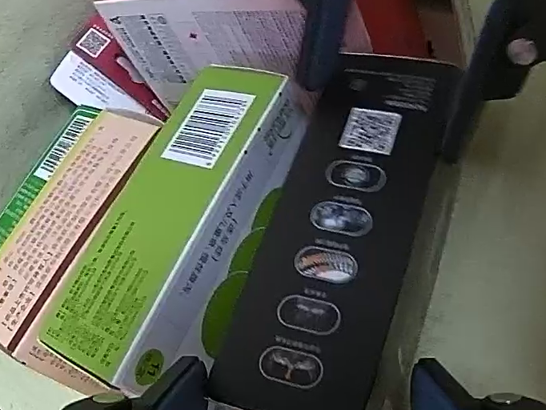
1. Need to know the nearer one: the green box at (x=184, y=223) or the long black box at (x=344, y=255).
The long black box.
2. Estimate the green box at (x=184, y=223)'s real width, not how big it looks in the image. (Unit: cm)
4.7 centimeters.
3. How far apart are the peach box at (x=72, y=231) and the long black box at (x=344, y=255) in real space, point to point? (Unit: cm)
10.9 centimeters.
